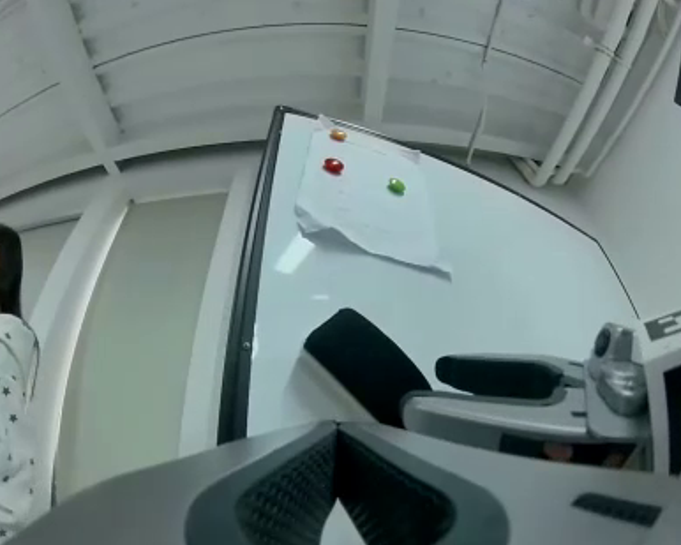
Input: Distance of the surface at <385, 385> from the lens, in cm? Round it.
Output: 18 cm
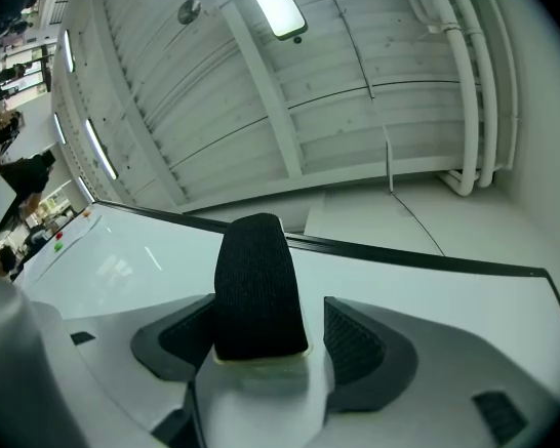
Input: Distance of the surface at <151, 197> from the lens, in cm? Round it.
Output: 226 cm
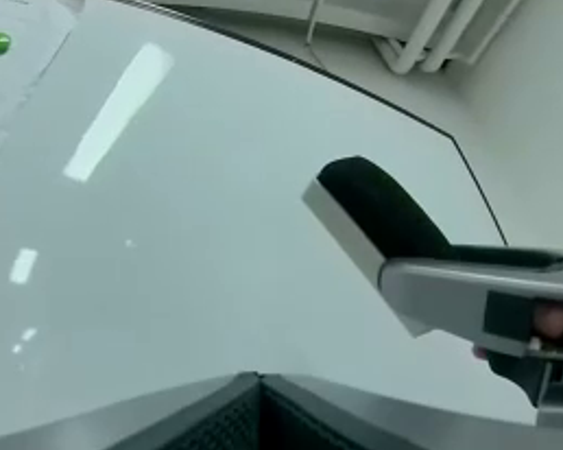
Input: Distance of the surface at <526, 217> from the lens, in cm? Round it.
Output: 148 cm
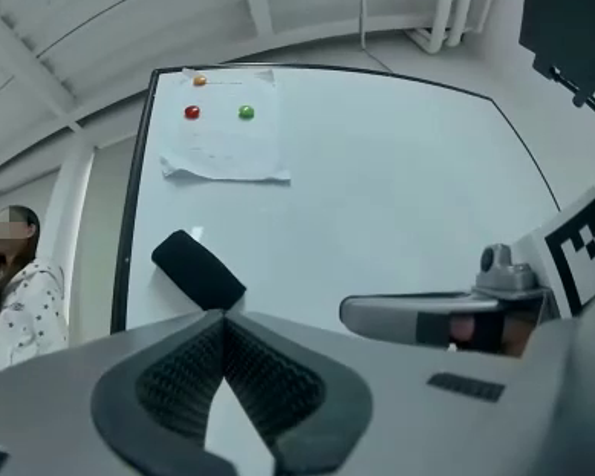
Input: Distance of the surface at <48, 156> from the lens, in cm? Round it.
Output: 118 cm
